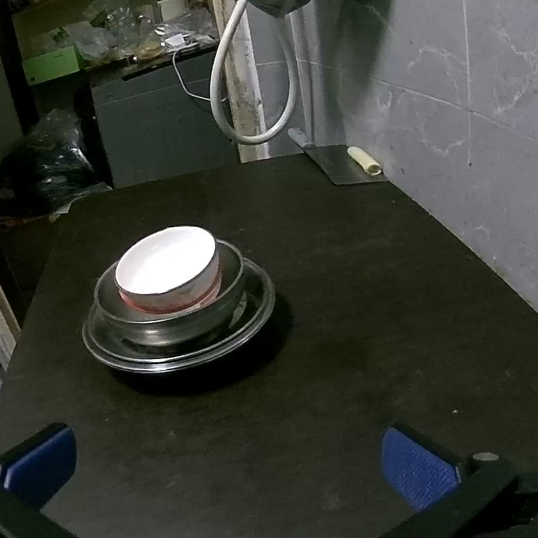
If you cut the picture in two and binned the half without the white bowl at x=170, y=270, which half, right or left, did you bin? right
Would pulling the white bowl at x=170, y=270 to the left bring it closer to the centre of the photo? no
